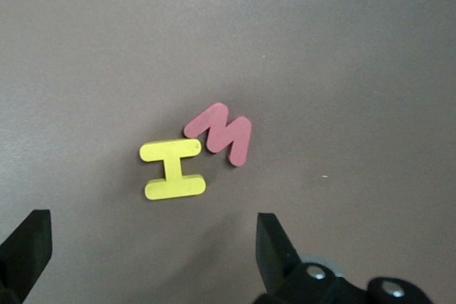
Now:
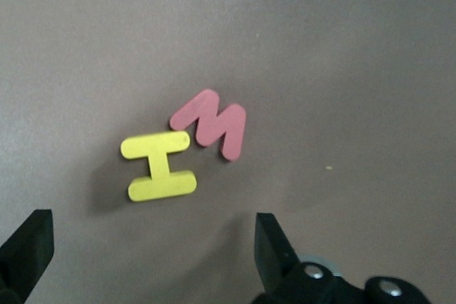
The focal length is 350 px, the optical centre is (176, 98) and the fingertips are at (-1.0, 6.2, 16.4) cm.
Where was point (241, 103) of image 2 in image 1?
[247, 116]
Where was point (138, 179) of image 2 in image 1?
[153, 180]
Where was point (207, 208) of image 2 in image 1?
[214, 208]
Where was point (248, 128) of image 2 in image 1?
[253, 138]
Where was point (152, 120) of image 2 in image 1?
[168, 128]
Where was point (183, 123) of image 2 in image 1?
[196, 132]
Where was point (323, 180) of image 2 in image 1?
[319, 187]
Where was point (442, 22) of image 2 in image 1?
[428, 49]
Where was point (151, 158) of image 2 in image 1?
[166, 162]
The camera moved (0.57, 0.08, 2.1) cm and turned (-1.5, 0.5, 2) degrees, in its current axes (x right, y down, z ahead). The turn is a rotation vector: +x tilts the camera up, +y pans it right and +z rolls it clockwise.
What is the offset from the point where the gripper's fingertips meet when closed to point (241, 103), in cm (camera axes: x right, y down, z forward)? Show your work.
Match in image 1: (247, 116)
Lens distortion: small
With the camera's turn undone = (247, 116) rotated by (1.5, -0.5, -2) degrees = (244, 104)
Disparity in x = 244 − 241 = 3 px, too small to triangulate
Depth by eye ≈ 16.5 cm
Right of the camera = (x − centre x) × depth ÷ focal length = (241 − 176) × 16.5 ÷ 350 = 3.1 cm
Down from the camera = (y − centre y) × depth ÷ focal length = (103 − 98) × 16.5 ÷ 350 = 0.2 cm
From the fingertips = (right, down, depth) − fingertips = (3.1, 0.2, 16.5) − (-1.0, 6.2, 16.4) = (4.1, -6.0, 0.1) cm
Between the fingers? no
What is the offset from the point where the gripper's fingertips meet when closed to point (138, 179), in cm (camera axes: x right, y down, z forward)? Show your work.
Match in image 1: (153, 180)
Lens distortion: small
With the camera's turn undone = (153, 180) rotated by (1.5, -0.5, -2) degrees = (153, 171)
Disparity in x = 153 − 138 = 15 px
Pixels from centre = 153 − 176 = -23 px
Depth = (focal length × move right − pixels from centre × move ahead) ÷ disparity = (350 × 0.57 − (-23) × 2.1) ÷ 15 = (199.5 − (-48.3)) ÷ 15 = 247.8 ÷ 15 = 16.5 cm
Right of the camera = (x − centre x) × depth ÷ focal length = (138 − 176) × 16.5 ÷ 350 = -1.8 cm
Down from the camera = (y − centre y) × depth ÷ focal length = (179 − 98) × 16.5 ÷ 350 = 3.8 cm
From the fingertips = (right, down, depth) − fingertips = (-1.8, 3.8, 16.5) − (-1.0, 6.2, 16.4) = (-0.8, -2.4, 0.1) cm
Between the fingers? no
